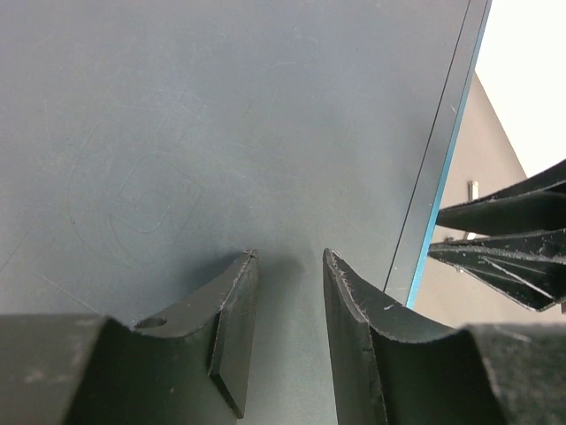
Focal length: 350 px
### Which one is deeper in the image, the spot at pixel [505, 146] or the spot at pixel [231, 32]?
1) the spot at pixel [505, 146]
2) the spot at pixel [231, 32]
1)

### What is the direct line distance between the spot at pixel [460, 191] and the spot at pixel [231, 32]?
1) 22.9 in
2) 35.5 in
1)

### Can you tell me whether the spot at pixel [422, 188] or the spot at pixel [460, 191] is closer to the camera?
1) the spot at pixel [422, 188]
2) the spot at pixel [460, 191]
1)

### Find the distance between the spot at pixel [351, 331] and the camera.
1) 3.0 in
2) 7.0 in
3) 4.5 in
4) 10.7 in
1)

